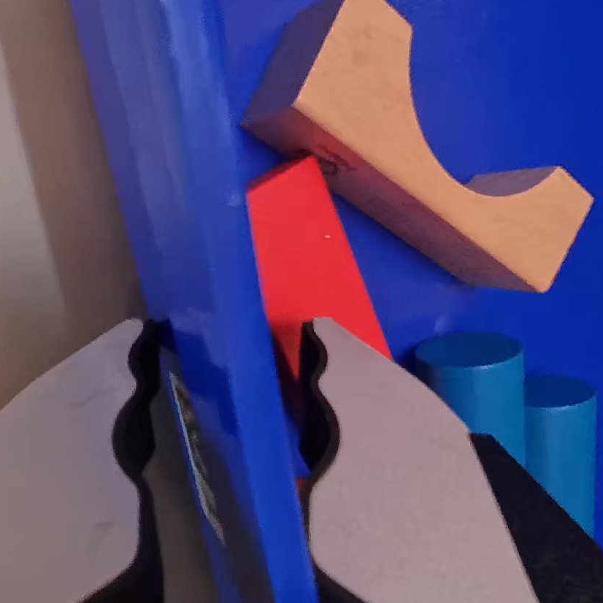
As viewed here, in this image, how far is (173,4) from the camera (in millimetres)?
60

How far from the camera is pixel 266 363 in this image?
69mm

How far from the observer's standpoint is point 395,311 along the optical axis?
185mm

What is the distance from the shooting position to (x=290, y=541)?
0.068 metres

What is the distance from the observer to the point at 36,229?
6.21 inches

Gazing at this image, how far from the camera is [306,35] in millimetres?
143
